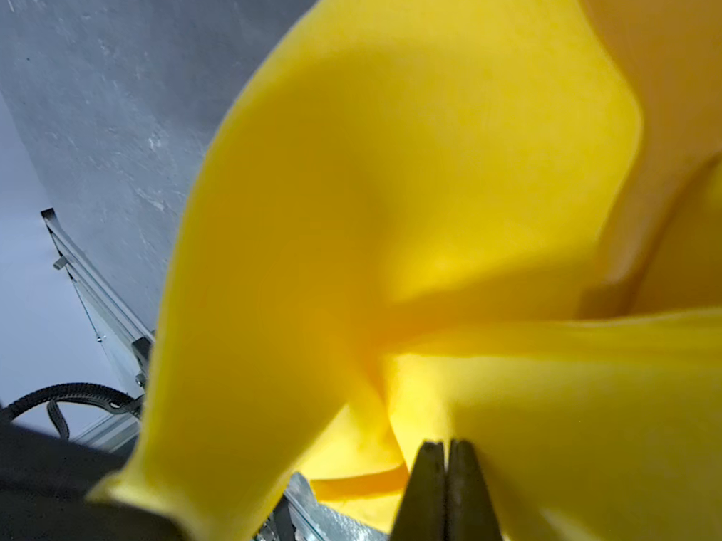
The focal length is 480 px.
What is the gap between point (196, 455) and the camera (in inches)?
3.16

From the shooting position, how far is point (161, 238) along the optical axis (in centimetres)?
27.1

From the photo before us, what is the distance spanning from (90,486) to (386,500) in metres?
0.081

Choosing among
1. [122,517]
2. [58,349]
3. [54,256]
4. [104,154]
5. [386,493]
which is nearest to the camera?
[122,517]

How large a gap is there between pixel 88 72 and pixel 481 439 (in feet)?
0.789

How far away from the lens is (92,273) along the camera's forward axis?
0.502 m

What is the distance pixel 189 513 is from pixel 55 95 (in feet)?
1.003

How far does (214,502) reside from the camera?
8.1 cm

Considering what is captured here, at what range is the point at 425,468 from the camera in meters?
0.087

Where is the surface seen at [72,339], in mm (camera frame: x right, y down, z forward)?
(-331, 68, 653)

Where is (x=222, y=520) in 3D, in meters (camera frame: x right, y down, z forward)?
(-0.019, 0.034, 0.082)

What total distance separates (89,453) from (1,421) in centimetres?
1.4

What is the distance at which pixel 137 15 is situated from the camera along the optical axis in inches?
6.64

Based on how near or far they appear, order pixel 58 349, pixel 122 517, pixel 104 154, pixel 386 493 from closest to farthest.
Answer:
1. pixel 122 517
2. pixel 386 493
3. pixel 104 154
4. pixel 58 349

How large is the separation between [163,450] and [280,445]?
2.4 centimetres

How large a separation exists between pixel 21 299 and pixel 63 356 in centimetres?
9.1

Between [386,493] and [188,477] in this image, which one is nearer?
[188,477]

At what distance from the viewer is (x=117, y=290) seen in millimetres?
435

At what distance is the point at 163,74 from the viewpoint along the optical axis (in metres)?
0.174

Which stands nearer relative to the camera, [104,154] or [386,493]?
[386,493]

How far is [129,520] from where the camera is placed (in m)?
0.077

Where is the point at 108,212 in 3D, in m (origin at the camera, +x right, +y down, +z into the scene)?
(-0.157, -0.038, 0.338)

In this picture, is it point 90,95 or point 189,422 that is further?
point 90,95
